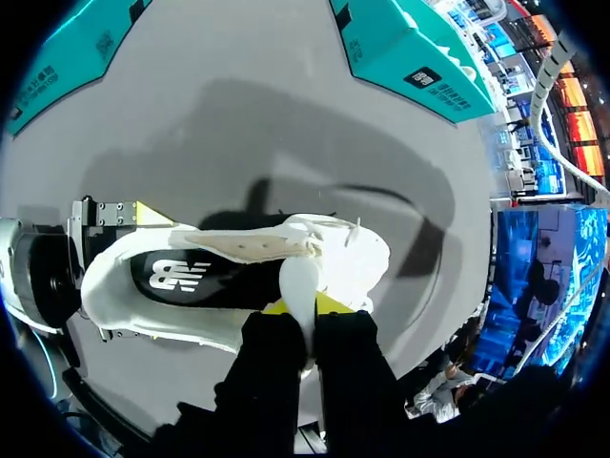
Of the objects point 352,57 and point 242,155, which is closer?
point 242,155

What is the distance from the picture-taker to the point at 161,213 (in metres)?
0.17

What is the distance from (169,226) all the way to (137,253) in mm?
39

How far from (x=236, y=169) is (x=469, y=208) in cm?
54.6

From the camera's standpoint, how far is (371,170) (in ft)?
0.89

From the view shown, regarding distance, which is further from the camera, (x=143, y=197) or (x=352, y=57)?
(x=352, y=57)

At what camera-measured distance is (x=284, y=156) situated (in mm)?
223

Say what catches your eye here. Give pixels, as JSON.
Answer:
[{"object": "white tongue", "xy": [299, 278]}]

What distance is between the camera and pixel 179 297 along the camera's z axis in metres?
0.14

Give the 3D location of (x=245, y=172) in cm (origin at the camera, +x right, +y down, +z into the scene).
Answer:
(-6.9, -5.1, 20.6)

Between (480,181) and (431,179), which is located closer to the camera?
(431,179)

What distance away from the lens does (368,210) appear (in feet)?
0.88

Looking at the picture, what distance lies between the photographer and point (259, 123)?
0.21 m

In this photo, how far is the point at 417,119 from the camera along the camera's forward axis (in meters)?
0.33

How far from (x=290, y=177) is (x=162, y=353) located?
0.27 metres

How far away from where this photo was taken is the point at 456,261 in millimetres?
381

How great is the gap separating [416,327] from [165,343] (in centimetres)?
42.9

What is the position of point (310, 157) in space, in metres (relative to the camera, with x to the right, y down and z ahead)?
(0.001, -0.075, 0.235)
